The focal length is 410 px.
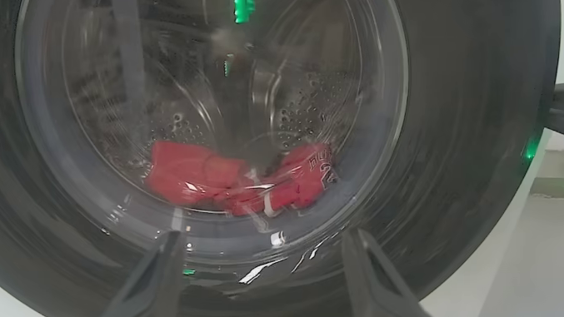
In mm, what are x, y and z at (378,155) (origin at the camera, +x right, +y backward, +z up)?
(87, -372, 2)

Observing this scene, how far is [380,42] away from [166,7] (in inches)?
7.03

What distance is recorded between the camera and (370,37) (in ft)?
1.136

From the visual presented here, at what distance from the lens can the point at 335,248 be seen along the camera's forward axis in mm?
371

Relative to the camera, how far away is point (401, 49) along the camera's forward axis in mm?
333

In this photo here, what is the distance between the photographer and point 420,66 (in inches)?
12.21

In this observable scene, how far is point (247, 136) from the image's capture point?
1.436 feet

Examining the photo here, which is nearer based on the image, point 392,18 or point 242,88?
point 392,18

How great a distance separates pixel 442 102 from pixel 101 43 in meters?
0.285

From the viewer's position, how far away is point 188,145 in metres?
0.442

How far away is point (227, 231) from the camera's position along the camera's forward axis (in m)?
0.414

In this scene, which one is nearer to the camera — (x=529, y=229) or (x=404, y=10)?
(x=404, y=10)

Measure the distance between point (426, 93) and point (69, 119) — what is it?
31.3 centimetres

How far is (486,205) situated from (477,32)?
13.4 cm

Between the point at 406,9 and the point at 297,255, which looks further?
the point at 297,255

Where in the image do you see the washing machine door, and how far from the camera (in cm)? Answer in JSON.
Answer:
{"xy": [462, 134], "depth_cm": 31.9}

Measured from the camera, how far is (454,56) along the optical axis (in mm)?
301

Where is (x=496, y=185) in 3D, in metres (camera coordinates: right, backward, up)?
(0.168, -0.322, -0.022)
